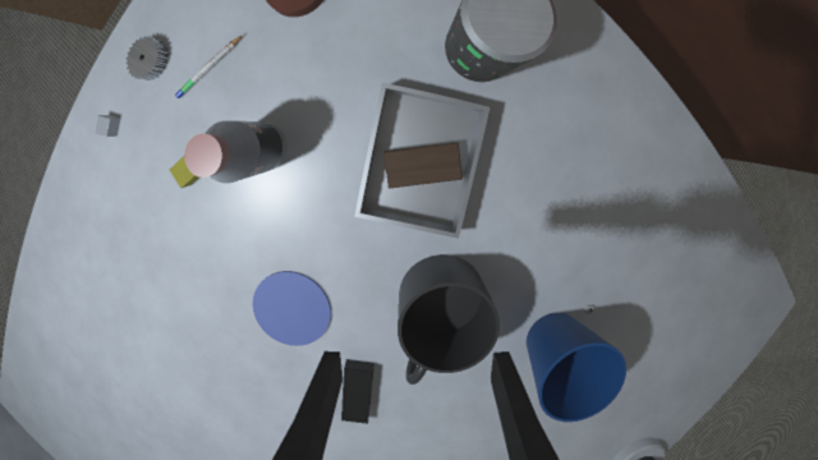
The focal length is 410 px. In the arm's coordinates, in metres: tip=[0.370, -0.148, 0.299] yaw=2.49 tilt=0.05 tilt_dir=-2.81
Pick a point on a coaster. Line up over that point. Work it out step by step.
Coaster: at (292, 308)
Spot straight below the gripper: (410, 232)
Error right in the image ≈ -0.123 m
Error up in the image ≈ -0.079 m
Image right, in the arm's axes = (cos(yaw), sin(yaw)) = (cos(2.49), sin(2.49)) = (-0.795, 0.606)
Image up, in the arm's axes = (-sin(yaw), cos(yaw)) = (-0.606, -0.795)
Move = error right · image right + error up · image up = -0.123 · (-0.795, 0.606) + (-0.079) · (-0.606, -0.795) = (0.146, -0.012) m
New position = tip + move = (0.370, -0.148) + (0.146, -0.012) = (0.516, -0.160) m
Distance to move = √(0.146² + (-0.012)²) = 0.146 m
Lined up before moving (within 0.02 m)? 0.146 ≥ 0.02, so no
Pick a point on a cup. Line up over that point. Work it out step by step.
Cup: at (578, 372)
Spot straight below the gripper: (410, 232)
Error right in the image ≈ 0.179 m
Error up in the image ≈ -0.145 m
Image right, in the arm's axes = (cos(yaw), sin(yaw)) = (cos(2.49), sin(2.49)) = (-0.795, 0.606)
Image up, in the arm's axes = (-sin(yaw), cos(yaw)) = (-0.606, -0.795)
Move = error right · image right + error up · image up = 0.179 · (-0.795, 0.606) + (-0.145) · (-0.606, -0.795) = (-0.054, 0.224) m
New position = tip + move = (0.370, -0.148) + (-0.054, 0.224) = (0.316, 0.076) m
Distance to move = √((-0.054)² + 0.224²) = 0.230 m
Lined up before moving (within 0.02 m)? 0.230 ≥ 0.02, so no
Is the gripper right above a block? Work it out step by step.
Block: at (423, 165)
Spot straight below the gripper: (410, 232)
Error right in the image ≈ 0.011 m
Error up in the image ≈ 0.066 m
Image right, in the arm's axes = (cos(yaw), sin(yaw)) = (cos(2.49), sin(2.49)) = (-0.795, 0.606)
Image up, in the arm's axes = (-sin(yaw), cos(yaw)) = (-0.606, -0.795)
Move = error right · image right + error up · image up = 0.011 · (-0.795, 0.606) + 0.066 · (-0.606, -0.795) = (-0.049, -0.046) m
New position = tip + move = (0.370, -0.148) + (-0.049, -0.046) = (0.321, -0.194) m
Distance to move = √((-0.049)² + (-0.046)²) = 0.067 m
Lined up (within 0.02 m)? 0.067 ≥ 0.02, so no
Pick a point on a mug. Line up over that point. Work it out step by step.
Mug: at (445, 317)
Spot straight below the gripper: (410, 232)
Error right in the image ≈ 0.035 m
Error up in the image ≈ -0.089 m
Image right, in the arm's axes = (cos(yaw), sin(yaw)) = (cos(2.49), sin(2.49)) = (-0.795, 0.606)
Image up, in the arm's axes = (-sin(yaw), cos(yaw)) = (-0.606, -0.795)
Move = error right · image right + error up · image up = 0.035 · (-0.795, 0.606) + (-0.089) · (-0.606, -0.795) = (0.026, 0.092) m
New position = tip + move = (0.370, -0.148) + (0.026, 0.092) = (0.396, -0.056) m
Distance to move = √(0.026² + 0.092²) = 0.096 m
Lined up before moving (within 0.02 m)? 0.096 ≥ 0.02, so no
